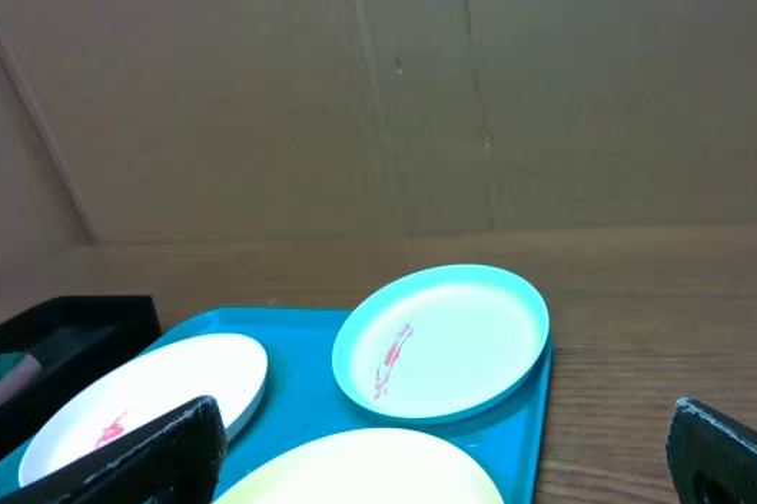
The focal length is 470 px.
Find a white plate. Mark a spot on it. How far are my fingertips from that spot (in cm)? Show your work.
Where the fingertips would meet: pixel (442, 426), depth ≈ 9.5 cm
White plate: pixel (211, 364), depth ≈ 44.1 cm
Ahead = object depth − fingertip depth = 44.1 − 9.5 = 34.6 cm
Right of the fingertips ≈ -22.2 cm
Down from the fingertips ≈ 6.9 cm
Distance = √(ahead² + right² + down²) = √(34.6² + (-22.2)² + 6.9²) = 41.7 cm
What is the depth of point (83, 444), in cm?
37.8
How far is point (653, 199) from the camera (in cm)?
57.2
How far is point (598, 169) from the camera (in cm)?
57.6
